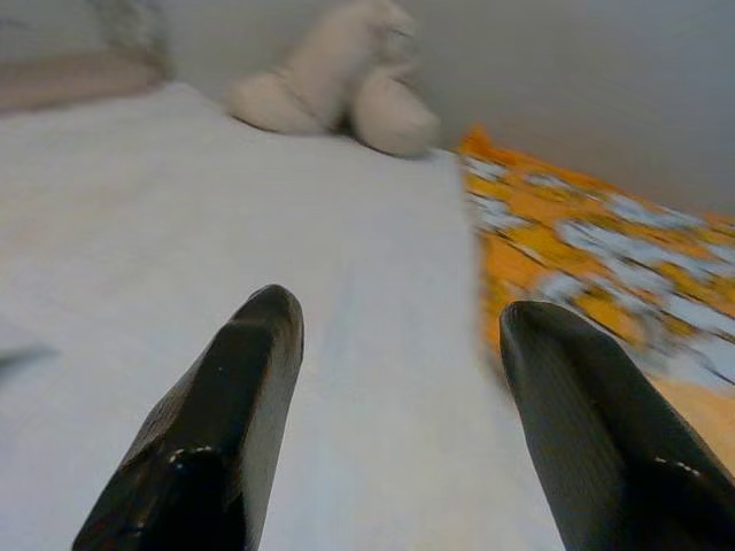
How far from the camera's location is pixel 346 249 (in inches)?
23.50

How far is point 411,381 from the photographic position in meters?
0.408

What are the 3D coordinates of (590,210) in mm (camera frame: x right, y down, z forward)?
(449, -129, 935)

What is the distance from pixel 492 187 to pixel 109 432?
2.634 ft

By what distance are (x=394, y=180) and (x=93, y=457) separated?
0.688 metres

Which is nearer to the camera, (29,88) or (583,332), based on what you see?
(583,332)

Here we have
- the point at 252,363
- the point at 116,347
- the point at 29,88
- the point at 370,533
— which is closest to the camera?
the point at 252,363

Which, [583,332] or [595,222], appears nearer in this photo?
[583,332]

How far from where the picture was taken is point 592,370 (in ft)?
0.233

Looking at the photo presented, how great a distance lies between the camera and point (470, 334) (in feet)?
1.596

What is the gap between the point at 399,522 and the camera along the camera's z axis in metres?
0.293

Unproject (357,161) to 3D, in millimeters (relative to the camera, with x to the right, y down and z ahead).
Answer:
(-18, -225, 929)

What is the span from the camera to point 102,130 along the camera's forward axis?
827mm

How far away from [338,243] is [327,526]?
0.379 m

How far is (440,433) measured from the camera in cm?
36.4

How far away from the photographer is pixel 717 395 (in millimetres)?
404

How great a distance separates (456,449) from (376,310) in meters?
0.176

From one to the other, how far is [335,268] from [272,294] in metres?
0.455

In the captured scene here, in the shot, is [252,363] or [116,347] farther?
[116,347]

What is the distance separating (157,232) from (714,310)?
2.374 feet

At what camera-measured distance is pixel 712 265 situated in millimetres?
802

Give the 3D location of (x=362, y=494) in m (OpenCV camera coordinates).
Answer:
(-0.003, 0.143, 0.305)

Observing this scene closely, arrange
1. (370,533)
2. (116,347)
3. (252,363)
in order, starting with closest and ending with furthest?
(252,363), (370,533), (116,347)
